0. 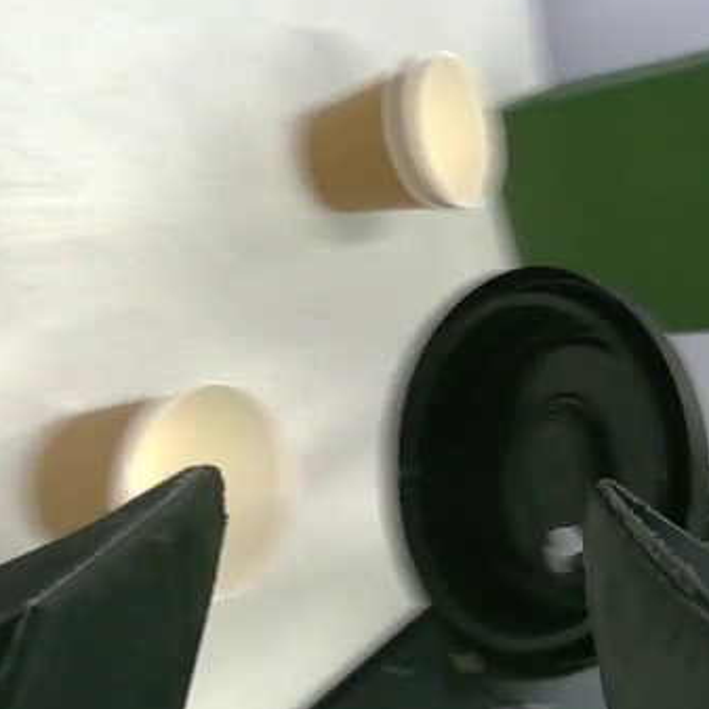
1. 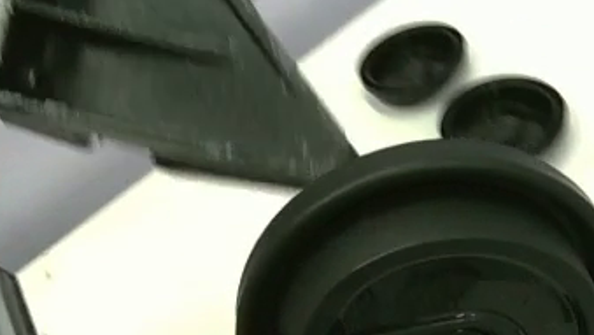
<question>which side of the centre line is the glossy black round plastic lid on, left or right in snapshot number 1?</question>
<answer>Right</answer>
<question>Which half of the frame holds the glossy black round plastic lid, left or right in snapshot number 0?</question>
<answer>Right</answer>
